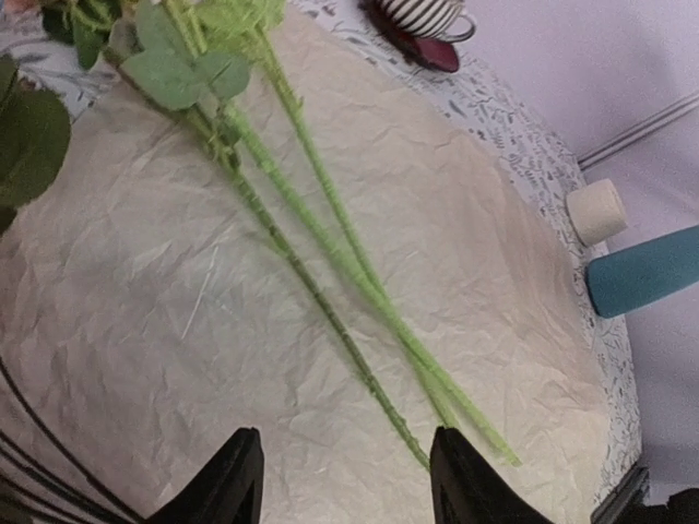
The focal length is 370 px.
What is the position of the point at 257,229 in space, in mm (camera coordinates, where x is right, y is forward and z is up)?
(-46, 187, 14)

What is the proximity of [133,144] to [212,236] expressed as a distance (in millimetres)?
63

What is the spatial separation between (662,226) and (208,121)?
0.887m

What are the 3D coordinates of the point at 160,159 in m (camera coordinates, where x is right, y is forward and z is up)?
(-0.094, 0.167, 0.049)

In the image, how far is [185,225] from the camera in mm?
165

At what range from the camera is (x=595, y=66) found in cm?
53.2

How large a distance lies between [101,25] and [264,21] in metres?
0.115

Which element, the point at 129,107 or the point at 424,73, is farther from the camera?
the point at 424,73

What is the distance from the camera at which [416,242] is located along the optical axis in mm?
261

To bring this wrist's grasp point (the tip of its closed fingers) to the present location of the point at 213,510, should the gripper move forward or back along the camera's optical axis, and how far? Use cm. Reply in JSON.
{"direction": "back", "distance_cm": 3.7}

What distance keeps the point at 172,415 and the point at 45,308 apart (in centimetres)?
6.7

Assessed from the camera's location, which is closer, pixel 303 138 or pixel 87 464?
pixel 87 464

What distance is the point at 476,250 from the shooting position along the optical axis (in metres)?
0.306

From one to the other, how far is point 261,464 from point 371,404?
0.350ft

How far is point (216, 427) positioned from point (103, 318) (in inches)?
2.56

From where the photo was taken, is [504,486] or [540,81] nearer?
[504,486]

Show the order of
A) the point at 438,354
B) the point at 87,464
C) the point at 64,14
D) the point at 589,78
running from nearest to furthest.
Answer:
the point at 87,464
the point at 64,14
the point at 438,354
the point at 589,78

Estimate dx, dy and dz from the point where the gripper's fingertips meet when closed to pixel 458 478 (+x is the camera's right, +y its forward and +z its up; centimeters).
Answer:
(2.4, -2.6, 0.4)

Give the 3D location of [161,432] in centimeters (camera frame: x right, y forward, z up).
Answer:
(-7.3, 12.4, -6.9)

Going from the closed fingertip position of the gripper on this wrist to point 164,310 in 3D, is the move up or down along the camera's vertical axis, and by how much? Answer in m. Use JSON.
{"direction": "up", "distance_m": 0.029}

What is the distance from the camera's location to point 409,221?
0.868 ft

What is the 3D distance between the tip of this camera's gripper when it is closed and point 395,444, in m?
0.112

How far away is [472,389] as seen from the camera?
24.0 cm

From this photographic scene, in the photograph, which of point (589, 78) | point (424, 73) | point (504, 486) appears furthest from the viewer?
point (589, 78)

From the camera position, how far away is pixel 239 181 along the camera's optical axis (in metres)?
0.176

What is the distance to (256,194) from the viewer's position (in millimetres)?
193

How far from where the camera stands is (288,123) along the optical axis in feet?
0.749
